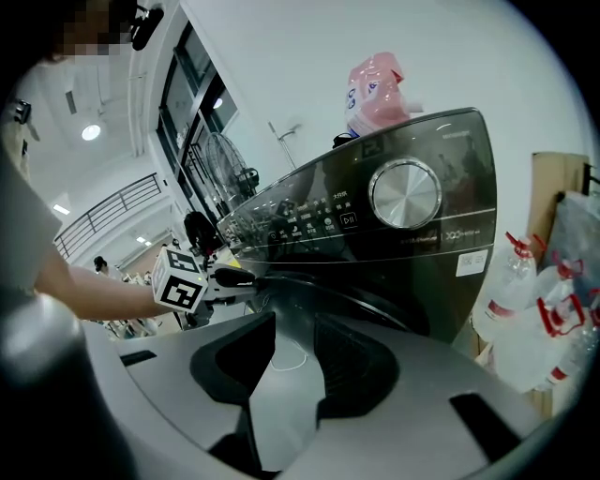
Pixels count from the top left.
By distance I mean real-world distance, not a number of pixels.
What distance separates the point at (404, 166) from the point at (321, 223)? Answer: The estimated distance from the point at (321, 223) to the point at (404, 166) is 0.111 m.
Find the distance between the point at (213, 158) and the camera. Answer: From where the picture was taken, the point at (213, 158) is about 1.819 m away.
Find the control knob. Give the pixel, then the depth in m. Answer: (405, 194), 0.100 m
